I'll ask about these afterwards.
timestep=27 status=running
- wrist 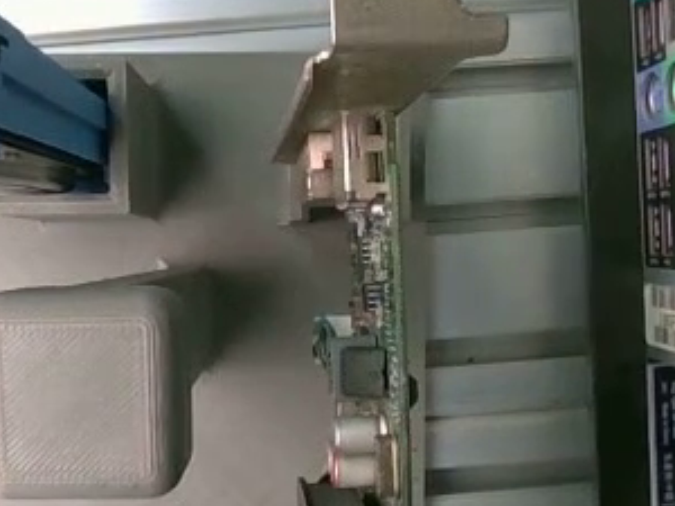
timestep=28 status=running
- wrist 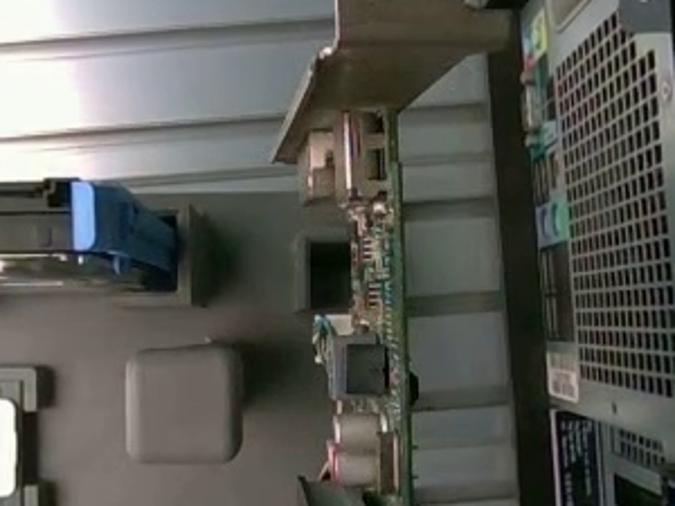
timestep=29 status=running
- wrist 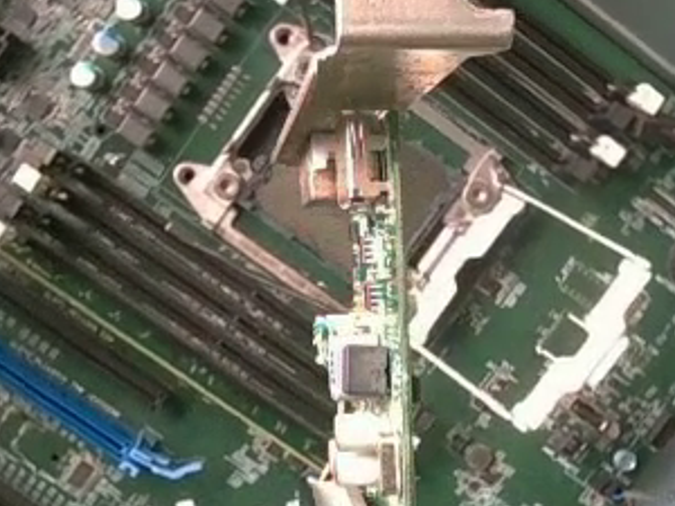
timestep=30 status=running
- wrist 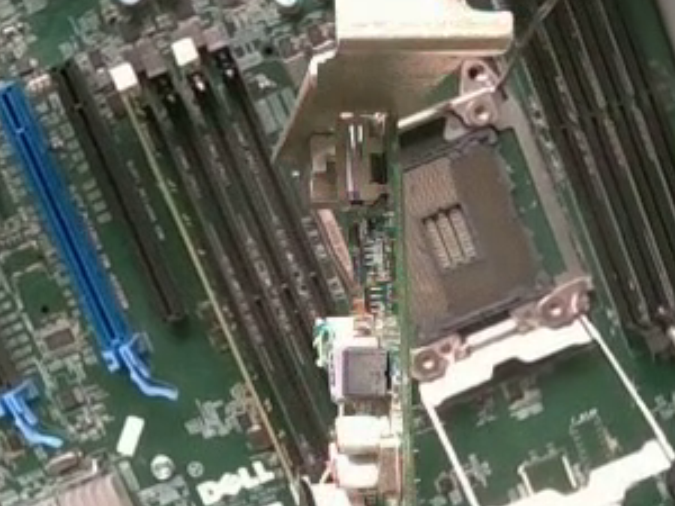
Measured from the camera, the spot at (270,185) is 29.5cm away.
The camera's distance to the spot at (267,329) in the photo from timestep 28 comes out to 36.5cm.
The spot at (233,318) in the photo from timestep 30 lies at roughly 28.9cm from the camera.
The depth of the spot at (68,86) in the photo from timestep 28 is 37.5cm.
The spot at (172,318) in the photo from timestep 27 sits 12.2cm from the camera.
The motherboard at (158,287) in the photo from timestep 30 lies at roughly 28.8cm from the camera.
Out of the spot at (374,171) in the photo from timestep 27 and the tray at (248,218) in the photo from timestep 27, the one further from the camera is the tray at (248,218) in the photo from timestep 27.
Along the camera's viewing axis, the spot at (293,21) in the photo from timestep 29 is 29.8cm out.
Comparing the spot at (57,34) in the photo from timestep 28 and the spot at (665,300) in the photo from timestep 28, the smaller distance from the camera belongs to the spot at (665,300) in the photo from timestep 28.
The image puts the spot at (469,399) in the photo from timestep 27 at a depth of 26.7cm.
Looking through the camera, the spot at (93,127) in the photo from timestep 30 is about 28.3cm away.
